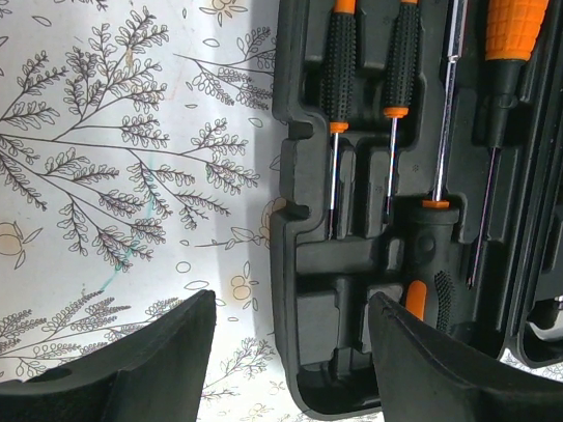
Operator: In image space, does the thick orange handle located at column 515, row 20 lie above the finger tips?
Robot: yes
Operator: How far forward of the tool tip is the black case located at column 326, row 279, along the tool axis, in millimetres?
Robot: 35 mm
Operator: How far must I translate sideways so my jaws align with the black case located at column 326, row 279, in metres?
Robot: 0.017 m right
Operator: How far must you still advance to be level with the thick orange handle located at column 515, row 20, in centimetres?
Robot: 11.9 cm
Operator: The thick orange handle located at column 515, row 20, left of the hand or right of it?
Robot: right
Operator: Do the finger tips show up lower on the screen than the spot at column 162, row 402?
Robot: no
